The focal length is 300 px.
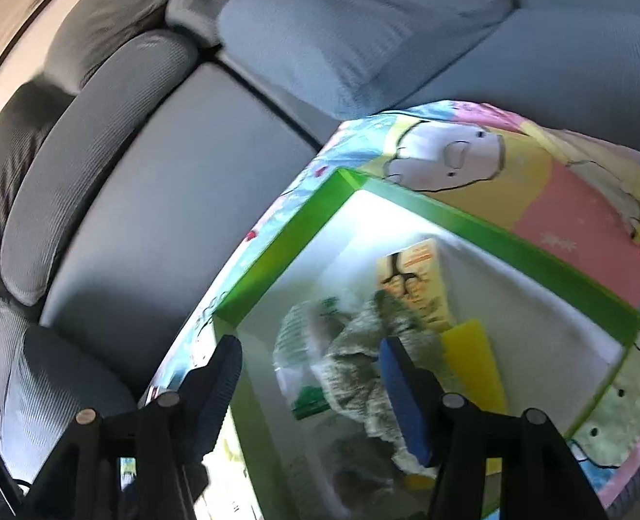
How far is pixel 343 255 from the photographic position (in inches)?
11.77

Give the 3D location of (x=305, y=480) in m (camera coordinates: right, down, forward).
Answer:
(-0.007, 0.121, 0.131)

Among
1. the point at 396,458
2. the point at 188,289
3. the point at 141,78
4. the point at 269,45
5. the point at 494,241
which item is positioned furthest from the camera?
the point at 188,289

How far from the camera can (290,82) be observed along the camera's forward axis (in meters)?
0.406

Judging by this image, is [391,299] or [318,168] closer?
[391,299]

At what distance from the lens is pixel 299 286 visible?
299mm

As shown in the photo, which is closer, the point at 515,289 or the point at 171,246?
the point at 515,289

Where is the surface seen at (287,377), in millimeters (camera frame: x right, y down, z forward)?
(-21, 76, 182)

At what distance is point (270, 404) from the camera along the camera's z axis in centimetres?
21.0

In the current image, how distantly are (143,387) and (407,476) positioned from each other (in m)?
0.688

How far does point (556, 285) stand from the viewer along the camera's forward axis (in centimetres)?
10.9

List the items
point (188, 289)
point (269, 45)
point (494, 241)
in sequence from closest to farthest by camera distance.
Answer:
point (494, 241) < point (269, 45) < point (188, 289)

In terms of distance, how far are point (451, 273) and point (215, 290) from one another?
401 mm

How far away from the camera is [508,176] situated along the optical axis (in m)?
0.225

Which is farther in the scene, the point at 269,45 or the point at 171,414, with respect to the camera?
the point at 269,45

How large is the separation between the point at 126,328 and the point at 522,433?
0.699 m

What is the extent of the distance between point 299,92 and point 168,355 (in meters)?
0.533

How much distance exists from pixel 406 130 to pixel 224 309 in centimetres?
31.3

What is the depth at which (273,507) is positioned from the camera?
120mm

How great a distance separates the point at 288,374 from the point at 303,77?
39.9 cm

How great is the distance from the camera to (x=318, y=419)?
0.165 m

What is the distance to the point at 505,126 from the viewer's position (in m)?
0.234

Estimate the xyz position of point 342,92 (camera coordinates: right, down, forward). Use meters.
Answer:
(0.033, -0.236, 0.373)
